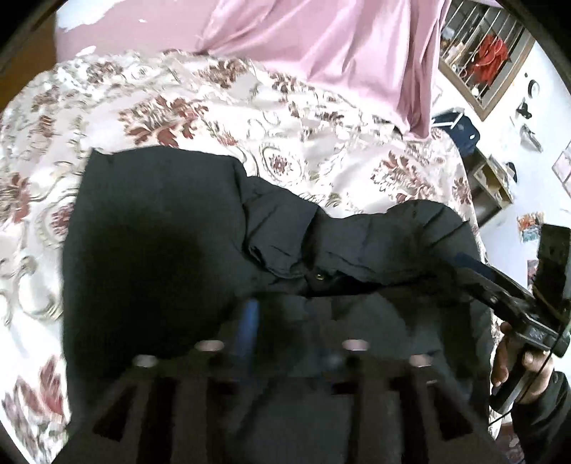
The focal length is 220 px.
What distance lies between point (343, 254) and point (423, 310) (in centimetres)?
10.3

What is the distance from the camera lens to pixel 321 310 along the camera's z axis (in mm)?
167

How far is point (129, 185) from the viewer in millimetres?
126

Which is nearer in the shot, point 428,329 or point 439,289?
point 428,329

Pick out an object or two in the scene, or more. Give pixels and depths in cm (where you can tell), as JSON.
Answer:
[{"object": "pink curtain", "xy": [339, 54]}, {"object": "shelf", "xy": [493, 182]}, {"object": "flowered bedspread", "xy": [178, 114], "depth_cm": 23.0}, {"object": "large black padded jacket", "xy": [161, 232], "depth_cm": 13.6}]

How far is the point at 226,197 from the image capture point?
0.615 feet

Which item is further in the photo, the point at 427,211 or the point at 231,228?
the point at 427,211

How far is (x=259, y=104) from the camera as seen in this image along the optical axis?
0.35 meters

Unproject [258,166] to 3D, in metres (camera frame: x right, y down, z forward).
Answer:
(-0.031, -0.110, 0.277)

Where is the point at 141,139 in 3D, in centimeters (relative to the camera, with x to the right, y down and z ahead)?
(-16.4, -12.8, 19.6)

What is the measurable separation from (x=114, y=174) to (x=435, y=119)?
1459mm

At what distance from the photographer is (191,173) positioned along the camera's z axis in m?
0.17

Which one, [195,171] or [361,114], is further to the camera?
[361,114]

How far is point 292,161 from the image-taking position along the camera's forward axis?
317 millimetres

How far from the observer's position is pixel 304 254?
0.22 m

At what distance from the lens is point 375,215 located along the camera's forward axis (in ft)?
0.89

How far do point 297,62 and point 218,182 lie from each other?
89.7cm

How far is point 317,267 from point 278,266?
40 mm
